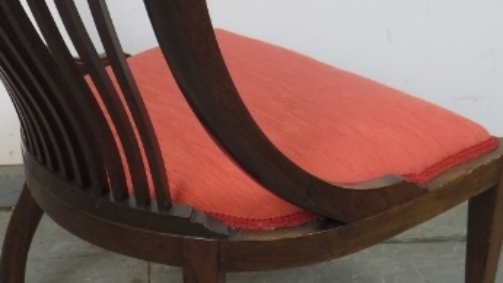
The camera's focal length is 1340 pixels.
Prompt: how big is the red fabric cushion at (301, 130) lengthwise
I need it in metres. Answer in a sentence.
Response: Along its longest axis, the red fabric cushion at (301, 130) measures 0.41m.

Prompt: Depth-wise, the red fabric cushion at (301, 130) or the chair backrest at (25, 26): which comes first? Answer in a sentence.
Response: Looking at the red fabric cushion at (301, 130) and the chair backrest at (25, 26), what sits nearer the lens is the chair backrest.

